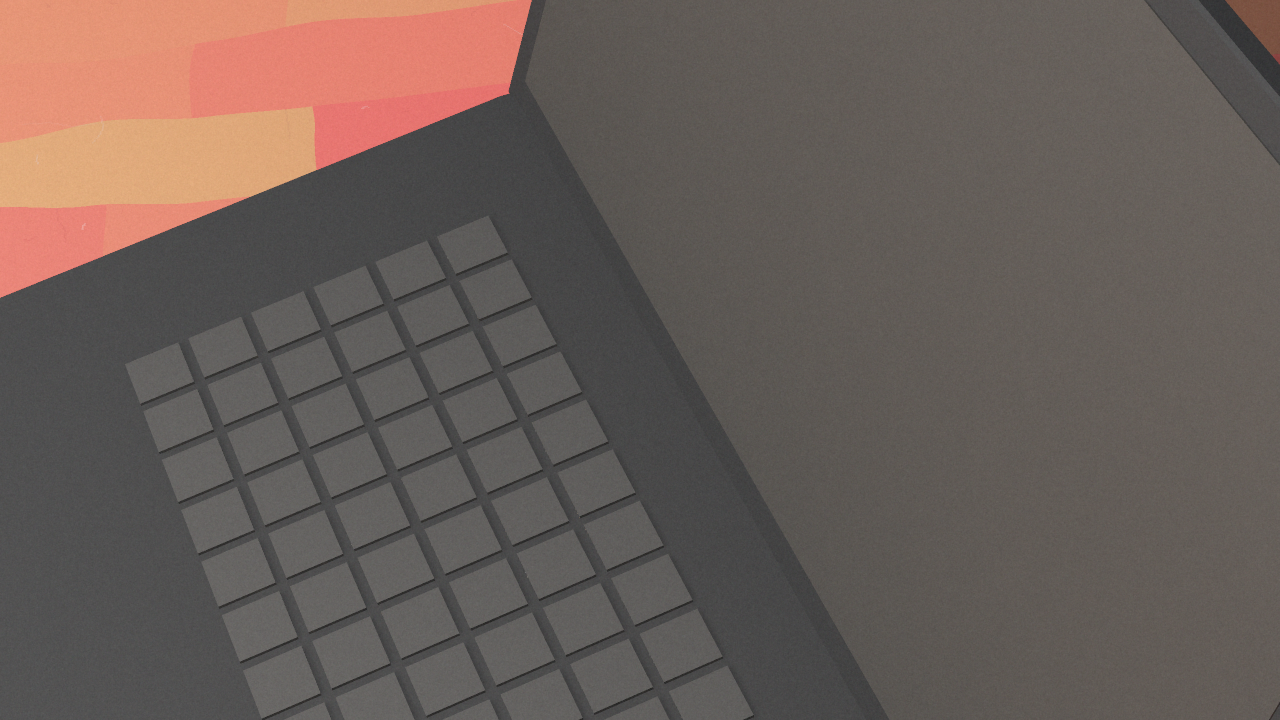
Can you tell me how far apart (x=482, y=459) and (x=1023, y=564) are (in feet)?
0.61

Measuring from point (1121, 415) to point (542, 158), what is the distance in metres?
0.28

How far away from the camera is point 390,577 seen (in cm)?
71.0

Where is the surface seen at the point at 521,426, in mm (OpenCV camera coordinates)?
(-32, 18, 736)

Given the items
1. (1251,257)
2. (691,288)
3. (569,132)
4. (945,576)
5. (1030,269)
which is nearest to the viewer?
(1251,257)

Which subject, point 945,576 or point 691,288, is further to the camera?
point 691,288

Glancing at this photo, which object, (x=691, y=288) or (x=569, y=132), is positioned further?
(x=569, y=132)

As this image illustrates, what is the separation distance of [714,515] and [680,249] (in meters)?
0.07

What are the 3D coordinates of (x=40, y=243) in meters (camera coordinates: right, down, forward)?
(-0.180, -0.035, 0.822)

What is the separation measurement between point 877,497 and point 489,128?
8.44 inches

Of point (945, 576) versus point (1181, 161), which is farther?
point (945, 576)

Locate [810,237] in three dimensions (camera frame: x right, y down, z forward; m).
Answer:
(0.041, -0.030, 0.663)

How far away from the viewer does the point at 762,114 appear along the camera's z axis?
2.224 feet

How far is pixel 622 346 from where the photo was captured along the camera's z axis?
0.75 meters

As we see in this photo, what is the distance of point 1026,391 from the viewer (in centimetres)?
58.6

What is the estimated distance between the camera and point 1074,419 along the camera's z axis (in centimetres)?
57.1

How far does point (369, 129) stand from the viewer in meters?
0.83

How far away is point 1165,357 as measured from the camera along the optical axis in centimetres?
54.1

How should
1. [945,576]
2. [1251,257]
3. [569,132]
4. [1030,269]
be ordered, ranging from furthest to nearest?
[569,132]
[945,576]
[1030,269]
[1251,257]

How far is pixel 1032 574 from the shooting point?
59.1 cm

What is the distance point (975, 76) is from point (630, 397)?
0.18 meters

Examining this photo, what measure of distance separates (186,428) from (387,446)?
5.8cm

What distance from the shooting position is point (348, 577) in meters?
0.71
